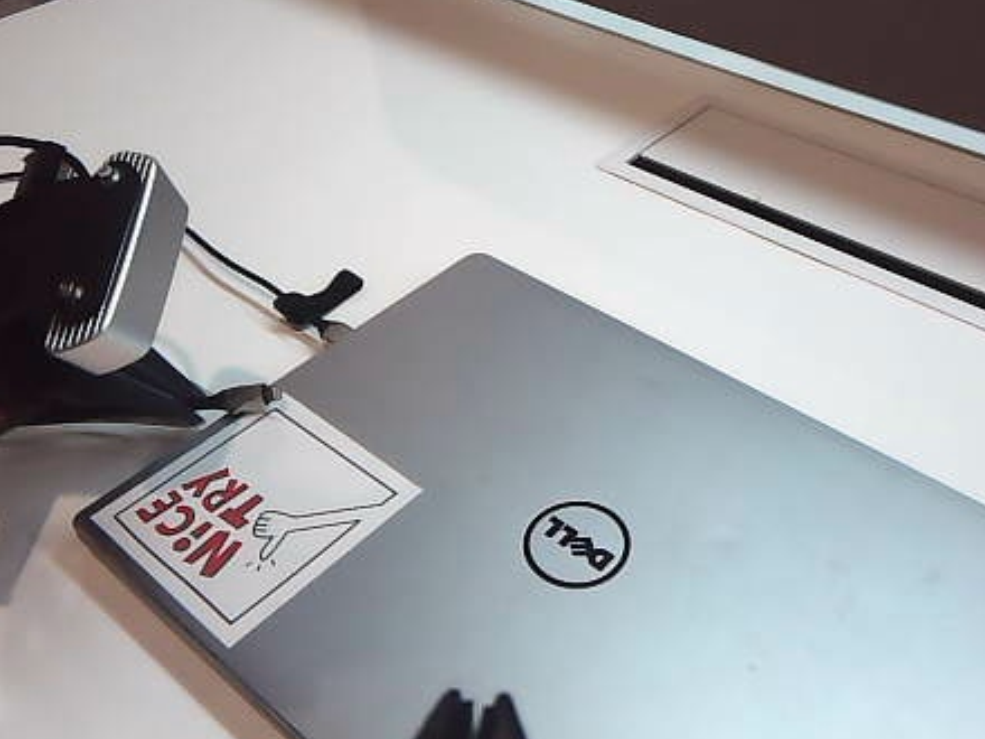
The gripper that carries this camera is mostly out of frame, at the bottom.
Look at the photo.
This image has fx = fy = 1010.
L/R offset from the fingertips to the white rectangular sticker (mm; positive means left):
+120
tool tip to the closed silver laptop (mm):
283
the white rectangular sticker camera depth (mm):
395
